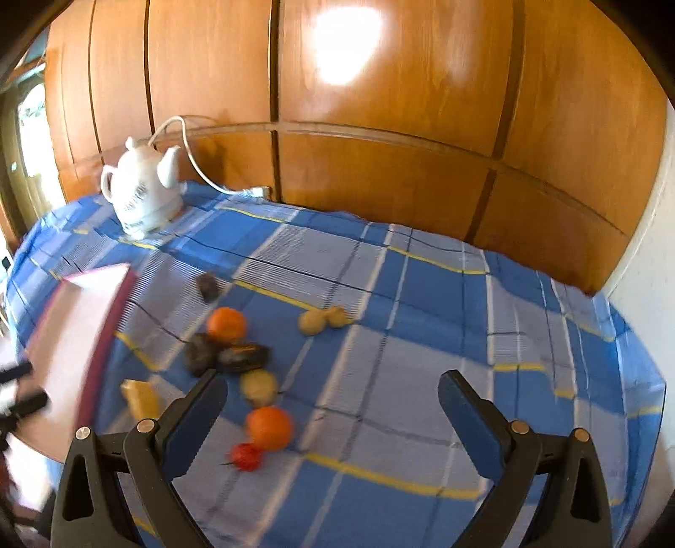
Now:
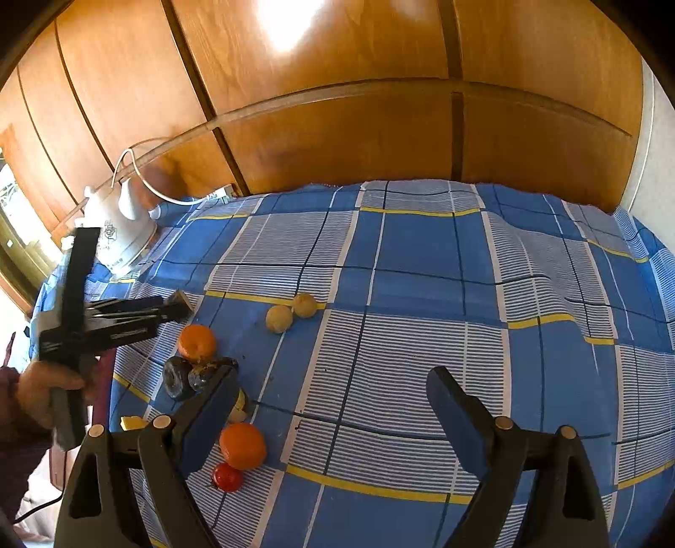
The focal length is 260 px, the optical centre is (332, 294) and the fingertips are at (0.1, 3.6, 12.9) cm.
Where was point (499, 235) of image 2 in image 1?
[497, 295]
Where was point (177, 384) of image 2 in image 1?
[201, 359]
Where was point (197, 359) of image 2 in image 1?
[231, 339]
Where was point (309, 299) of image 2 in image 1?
[340, 313]
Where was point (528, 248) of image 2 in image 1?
[518, 311]
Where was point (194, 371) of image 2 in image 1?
[232, 349]
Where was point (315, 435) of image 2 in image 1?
[335, 428]
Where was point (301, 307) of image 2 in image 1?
[333, 318]
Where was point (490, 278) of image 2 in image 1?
[484, 328]
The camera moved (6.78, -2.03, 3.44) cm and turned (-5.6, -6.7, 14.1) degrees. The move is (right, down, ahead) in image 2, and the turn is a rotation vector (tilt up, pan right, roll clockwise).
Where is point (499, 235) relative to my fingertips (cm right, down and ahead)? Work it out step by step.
Same point in image 1: (497, 295)
Lens distortion: too large to triangulate
Depth ≈ 24.9 cm
Right of the camera ≈ 19.3 cm
Down from the camera ≈ -6.9 cm
From the fingertips = (right, down, depth) - fingertips = (19.3, -6.9, 24.9) - (0.1, 3.6, 12.9) = (19.2, -10.5, 12.0) cm
Between the fingers? no
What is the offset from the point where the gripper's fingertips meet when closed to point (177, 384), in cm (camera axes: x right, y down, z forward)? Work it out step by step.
Same point in image 1: (201, 359)
Lens distortion: too large to triangulate
Depth ≈ 21.0 cm
Right of the camera ≈ -15.1 cm
Down from the camera ≈ 8.8 cm
From the fingertips = (right, down, depth) - fingertips = (-15.1, 8.8, 21.0) - (0.1, 3.6, 12.9) = (-15.2, 5.2, 8.1) cm
Between the fingers? no
